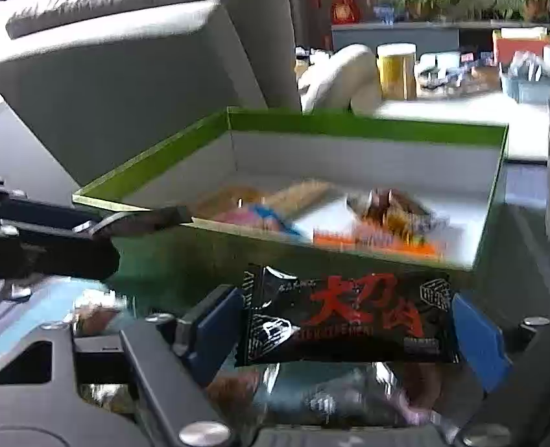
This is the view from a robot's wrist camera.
nearer item, the spot at (244, 76) vs the spot at (159, 278) ... the spot at (159, 278)
true distance the spot at (159, 278) to the spot at (374, 404) ... 181 mm
direct distance the spot at (481, 172)–the spot at (256, 29) ... 468 mm
the spot at (386, 141) distance from lens ... 404 mm
distance between the spot at (386, 141) and the spot at (244, 76) ... 363 mm
camera depth of the spot at (346, 52) ... 1071 mm
the spot at (481, 172)/the spot at (256, 29) farther from lens ... the spot at (256, 29)
